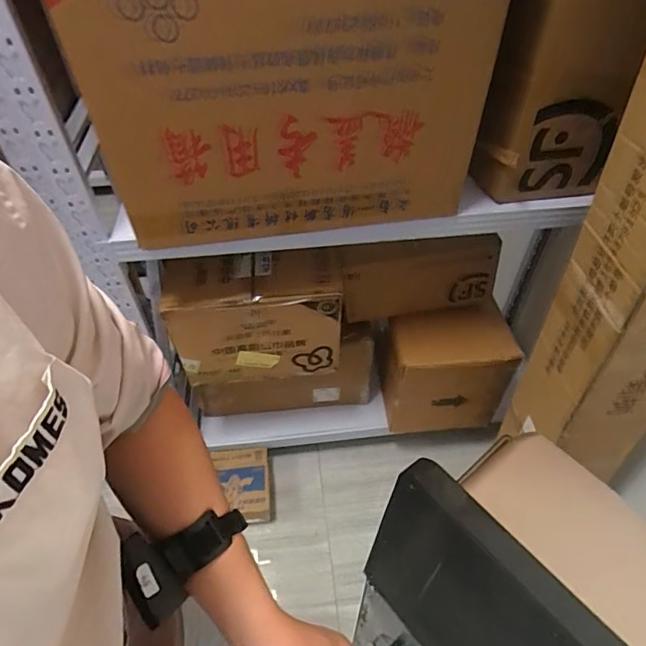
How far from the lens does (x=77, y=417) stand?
24.1 centimetres

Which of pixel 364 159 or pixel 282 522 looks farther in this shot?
pixel 282 522

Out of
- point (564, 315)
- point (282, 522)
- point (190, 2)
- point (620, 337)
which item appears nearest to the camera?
point (190, 2)

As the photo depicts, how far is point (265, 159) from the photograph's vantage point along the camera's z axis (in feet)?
2.406

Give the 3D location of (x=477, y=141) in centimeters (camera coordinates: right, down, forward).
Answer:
(27.1, -32.0, 81.8)

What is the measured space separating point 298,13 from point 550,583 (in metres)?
0.663

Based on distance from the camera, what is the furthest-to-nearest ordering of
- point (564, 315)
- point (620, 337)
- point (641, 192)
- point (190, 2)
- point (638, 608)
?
point (564, 315), point (620, 337), point (641, 192), point (190, 2), point (638, 608)

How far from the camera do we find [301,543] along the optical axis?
1.382 m

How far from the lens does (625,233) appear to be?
70.4cm

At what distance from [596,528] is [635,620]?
65mm

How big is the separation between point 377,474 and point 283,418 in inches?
14.25

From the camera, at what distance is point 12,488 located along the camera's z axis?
199mm

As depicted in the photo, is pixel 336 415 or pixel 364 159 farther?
pixel 336 415

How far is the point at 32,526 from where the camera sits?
0.209 meters

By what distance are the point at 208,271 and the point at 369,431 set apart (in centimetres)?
75.6

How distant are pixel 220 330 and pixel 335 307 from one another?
27.0 cm

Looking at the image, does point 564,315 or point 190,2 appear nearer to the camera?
point 190,2

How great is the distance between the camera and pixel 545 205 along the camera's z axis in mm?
898

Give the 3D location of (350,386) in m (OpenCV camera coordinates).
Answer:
(0.086, 0.196, 1.438)

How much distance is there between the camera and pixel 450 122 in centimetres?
75.3

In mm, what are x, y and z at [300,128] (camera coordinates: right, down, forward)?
(-33, -294, 701)

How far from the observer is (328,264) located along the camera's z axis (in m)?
1.118

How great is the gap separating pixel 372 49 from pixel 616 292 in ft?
1.702
